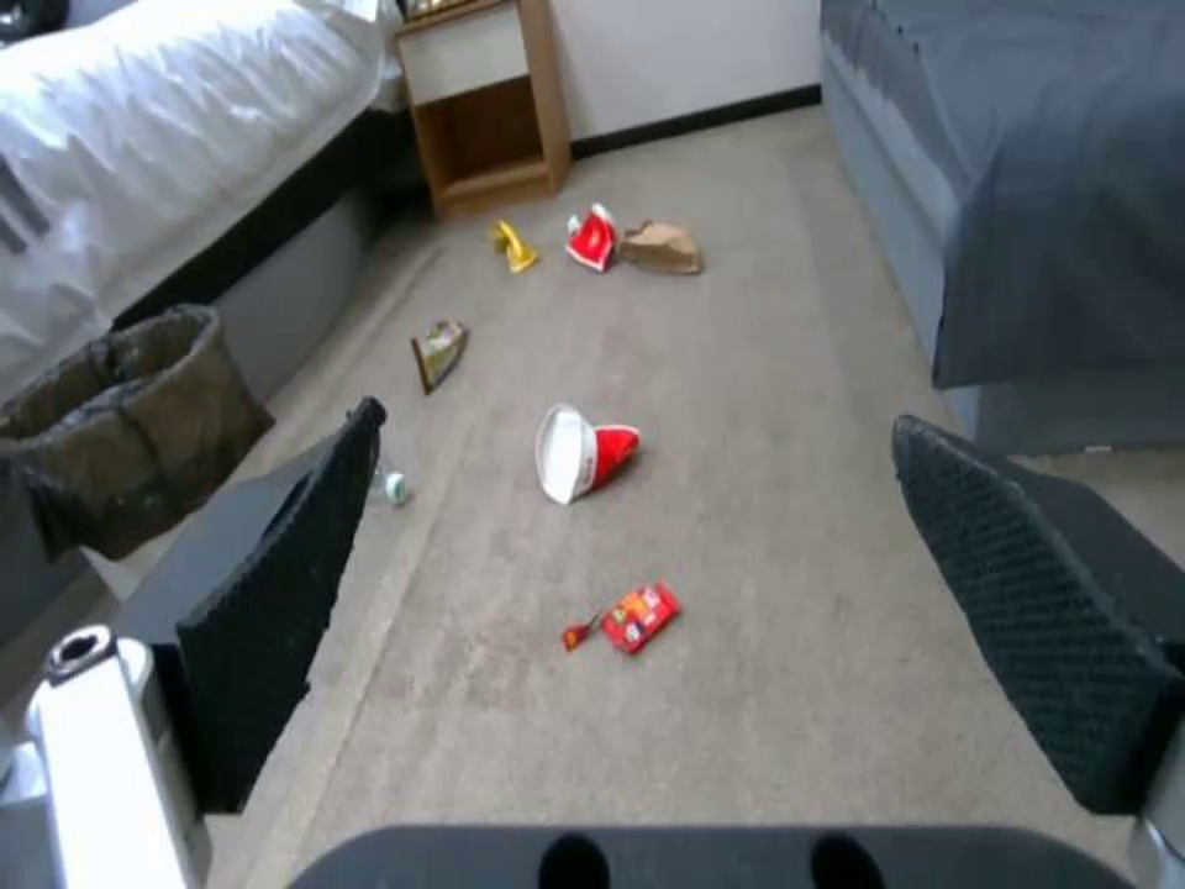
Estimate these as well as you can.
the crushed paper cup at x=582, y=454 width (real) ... 11 cm.
